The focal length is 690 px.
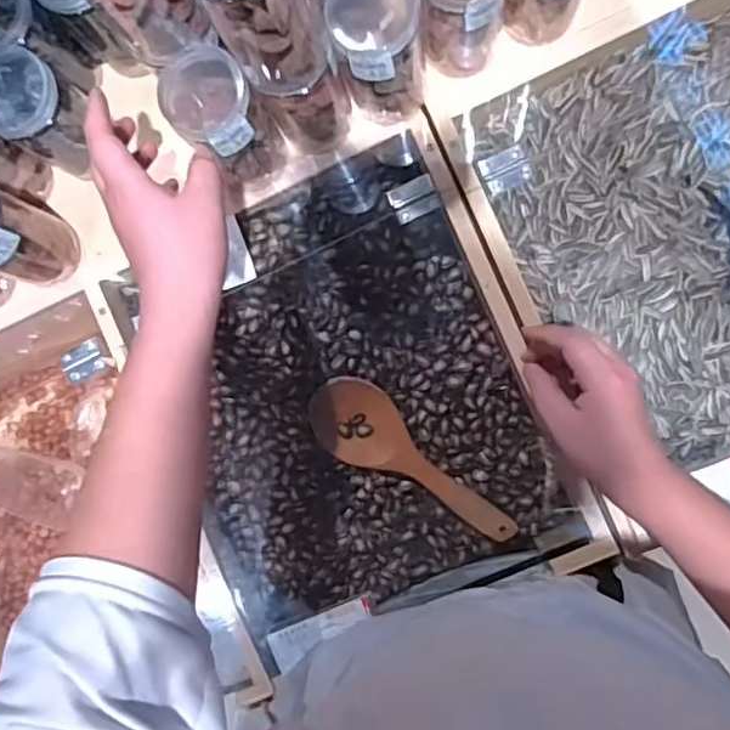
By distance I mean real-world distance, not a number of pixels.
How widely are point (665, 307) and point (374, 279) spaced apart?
25.5 centimetres

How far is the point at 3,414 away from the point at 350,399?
0.44 metres

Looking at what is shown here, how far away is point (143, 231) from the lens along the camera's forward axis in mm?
433

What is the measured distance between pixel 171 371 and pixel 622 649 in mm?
315

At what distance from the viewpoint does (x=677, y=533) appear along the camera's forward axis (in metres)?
0.46

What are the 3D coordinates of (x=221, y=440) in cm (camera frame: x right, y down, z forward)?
(-13.5, 7.2, 64.7)

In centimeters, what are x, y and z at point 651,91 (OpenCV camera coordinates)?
(24.9, -23.5, 60.5)

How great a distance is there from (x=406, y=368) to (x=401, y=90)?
0.770ft

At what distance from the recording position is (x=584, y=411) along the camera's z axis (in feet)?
1.63

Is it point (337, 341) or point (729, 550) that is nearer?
point (729, 550)

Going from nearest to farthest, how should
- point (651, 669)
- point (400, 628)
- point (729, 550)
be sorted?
point (651, 669) < point (729, 550) < point (400, 628)

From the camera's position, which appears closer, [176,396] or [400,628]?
[176,396]

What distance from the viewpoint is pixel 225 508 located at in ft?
2.10

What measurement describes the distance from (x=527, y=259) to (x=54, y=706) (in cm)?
49.2

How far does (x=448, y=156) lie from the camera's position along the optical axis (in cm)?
59.5

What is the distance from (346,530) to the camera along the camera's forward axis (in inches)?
25.67

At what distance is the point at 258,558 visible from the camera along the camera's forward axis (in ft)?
2.10

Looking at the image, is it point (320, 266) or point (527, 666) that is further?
point (320, 266)

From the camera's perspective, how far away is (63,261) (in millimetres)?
622

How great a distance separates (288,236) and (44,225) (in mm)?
209

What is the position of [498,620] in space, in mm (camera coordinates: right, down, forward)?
(95, 181, 476)

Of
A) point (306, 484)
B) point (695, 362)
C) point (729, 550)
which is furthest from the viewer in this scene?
point (306, 484)

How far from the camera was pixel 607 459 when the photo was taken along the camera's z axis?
19.30 inches
